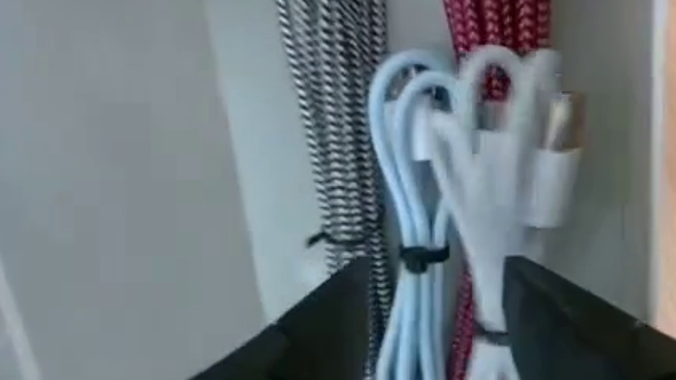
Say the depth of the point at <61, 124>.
5.3 in.
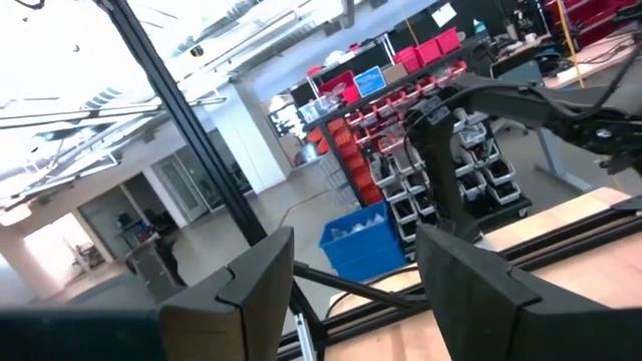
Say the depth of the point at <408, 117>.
20.8 in.
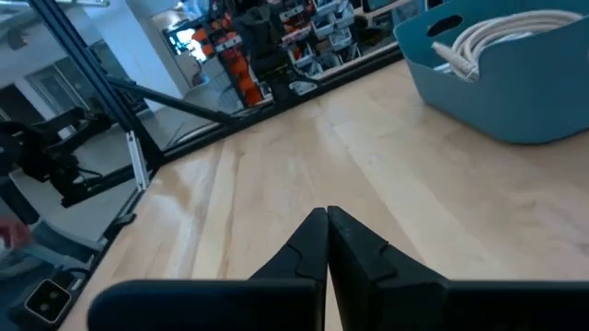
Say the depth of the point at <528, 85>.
10.2 in.
